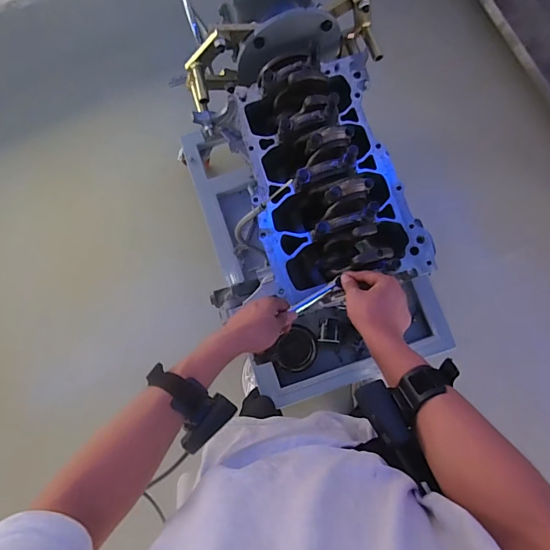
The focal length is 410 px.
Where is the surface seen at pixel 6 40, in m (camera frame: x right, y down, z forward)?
(-1.094, -0.957, 1.663)

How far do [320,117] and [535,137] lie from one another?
4.376 feet

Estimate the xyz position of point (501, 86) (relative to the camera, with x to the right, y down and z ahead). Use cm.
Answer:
(86.9, -72.4, 156.7)

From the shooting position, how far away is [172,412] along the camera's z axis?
423mm

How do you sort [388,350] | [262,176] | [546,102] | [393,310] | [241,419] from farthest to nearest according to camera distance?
1. [546,102]
2. [262,176]
3. [241,419]
4. [393,310]
5. [388,350]

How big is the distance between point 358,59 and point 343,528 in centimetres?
69.0

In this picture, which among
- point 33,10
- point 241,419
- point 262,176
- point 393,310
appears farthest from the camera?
point 33,10

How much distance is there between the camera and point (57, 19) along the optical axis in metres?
1.678

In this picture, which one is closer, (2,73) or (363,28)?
(363,28)

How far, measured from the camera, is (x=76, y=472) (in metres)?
0.353

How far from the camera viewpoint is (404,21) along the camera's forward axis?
166.7 cm

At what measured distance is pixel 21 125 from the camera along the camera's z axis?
1812 mm

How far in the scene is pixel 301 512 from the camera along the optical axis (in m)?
0.306

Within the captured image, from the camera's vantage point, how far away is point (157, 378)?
0.439 m

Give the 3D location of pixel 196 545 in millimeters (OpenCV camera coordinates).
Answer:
(-53, 182, 275)

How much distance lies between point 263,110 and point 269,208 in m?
0.183

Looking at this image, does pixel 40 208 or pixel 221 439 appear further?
pixel 40 208

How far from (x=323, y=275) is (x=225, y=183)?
72.2 centimetres

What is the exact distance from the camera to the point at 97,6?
5.490 feet

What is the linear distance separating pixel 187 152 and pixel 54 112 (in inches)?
35.24

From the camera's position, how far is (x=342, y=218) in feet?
2.027

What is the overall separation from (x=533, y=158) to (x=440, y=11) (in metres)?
0.676
